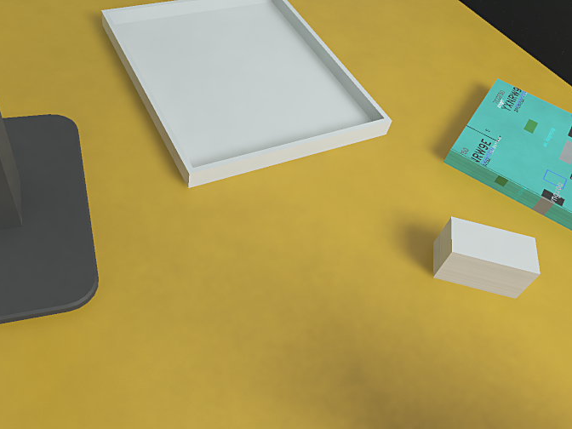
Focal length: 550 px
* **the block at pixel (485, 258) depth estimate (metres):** 0.47
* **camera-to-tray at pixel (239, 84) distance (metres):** 0.62
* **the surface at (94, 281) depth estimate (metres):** 0.42
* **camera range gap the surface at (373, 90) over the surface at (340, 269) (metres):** 0.17
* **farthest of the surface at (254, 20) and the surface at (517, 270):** surface at (254, 20)
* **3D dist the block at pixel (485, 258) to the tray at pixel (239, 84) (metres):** 0.32
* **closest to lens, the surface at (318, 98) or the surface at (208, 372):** surface at (208, 372)
